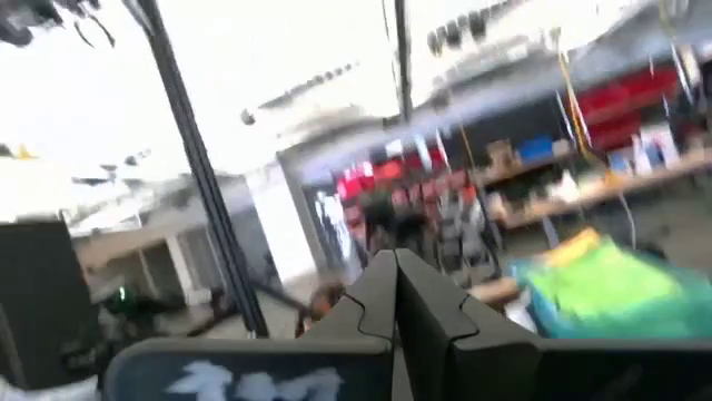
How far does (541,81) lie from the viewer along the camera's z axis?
3872 millimetres

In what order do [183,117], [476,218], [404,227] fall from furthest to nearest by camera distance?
1. [476,218]
2. [183,117]
3. [404,227]

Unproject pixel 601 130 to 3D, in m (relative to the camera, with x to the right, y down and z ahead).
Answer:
(2.558, -0.754, 3.758)

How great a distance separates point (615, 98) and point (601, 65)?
1.248ft

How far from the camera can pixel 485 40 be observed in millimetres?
3796

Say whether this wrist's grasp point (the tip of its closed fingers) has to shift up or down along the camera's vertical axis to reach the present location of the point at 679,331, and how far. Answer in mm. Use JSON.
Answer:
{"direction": "down", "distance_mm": 136}

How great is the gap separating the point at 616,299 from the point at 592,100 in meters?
4.09

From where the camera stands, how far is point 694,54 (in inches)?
138.21

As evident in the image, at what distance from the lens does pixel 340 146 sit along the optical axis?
427.5 centimetres

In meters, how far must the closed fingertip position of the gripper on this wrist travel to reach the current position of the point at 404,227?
0.53

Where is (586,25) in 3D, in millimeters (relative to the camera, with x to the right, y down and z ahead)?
(2360, -1830, 3680)

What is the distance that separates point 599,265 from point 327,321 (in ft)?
2.09

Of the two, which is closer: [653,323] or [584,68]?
[653,323]

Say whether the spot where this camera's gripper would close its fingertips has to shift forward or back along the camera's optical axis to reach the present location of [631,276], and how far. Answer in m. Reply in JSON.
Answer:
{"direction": "forward", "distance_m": 0.396}

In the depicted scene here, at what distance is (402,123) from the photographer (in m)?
4.17

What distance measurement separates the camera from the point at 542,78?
12.688 ft

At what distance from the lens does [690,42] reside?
353.3cm

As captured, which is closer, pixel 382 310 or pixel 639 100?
pixel 382 310

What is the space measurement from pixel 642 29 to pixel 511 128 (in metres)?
1.56

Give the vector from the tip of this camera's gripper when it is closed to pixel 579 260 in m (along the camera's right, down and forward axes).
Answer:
(0.365, 0.079, 0.499)

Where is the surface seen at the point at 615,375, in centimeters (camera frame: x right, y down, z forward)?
(2.5, 1.7, 3.5)

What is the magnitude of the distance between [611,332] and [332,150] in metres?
3.97

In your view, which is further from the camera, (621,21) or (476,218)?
(621,21)

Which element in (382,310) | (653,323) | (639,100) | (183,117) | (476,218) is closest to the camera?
(382,310)

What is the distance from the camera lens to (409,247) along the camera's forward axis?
24.98 inches

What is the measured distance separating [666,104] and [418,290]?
4801 millimetres

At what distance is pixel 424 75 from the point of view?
3.86 metres
